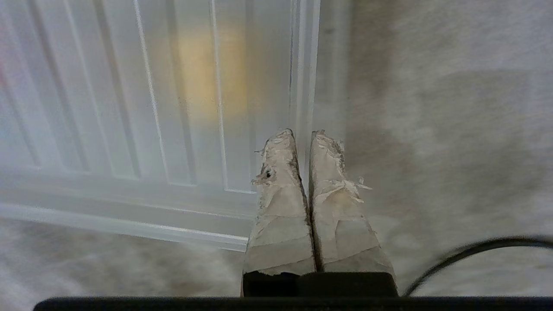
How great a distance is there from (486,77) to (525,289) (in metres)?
0.202

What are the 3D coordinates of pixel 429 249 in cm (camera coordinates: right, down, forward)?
(13.4, 8.2, 24.4)

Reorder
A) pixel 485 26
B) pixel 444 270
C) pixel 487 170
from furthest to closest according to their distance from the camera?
pixel 444 270
pixel 487 170
pixel 485 26

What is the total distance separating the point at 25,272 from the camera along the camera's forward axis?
0.481 metres

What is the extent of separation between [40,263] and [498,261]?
616mm

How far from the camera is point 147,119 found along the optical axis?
0.220m

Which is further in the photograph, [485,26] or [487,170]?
[487,170]

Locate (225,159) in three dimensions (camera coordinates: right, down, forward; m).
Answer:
(-0.042, 0.001, 0.225)

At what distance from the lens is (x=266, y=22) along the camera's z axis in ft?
0.547

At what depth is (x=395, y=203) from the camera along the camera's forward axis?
0.227 metres

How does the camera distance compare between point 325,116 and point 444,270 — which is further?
point 444,270

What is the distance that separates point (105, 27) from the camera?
0.188m

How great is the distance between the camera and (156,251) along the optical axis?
34.9 cm

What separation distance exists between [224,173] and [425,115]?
15.7 centimetres

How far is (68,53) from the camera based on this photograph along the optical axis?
8.02 inches

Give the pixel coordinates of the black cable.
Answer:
(475, 251)

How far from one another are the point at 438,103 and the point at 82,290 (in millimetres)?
576

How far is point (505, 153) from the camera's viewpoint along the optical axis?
18.6 centimetres
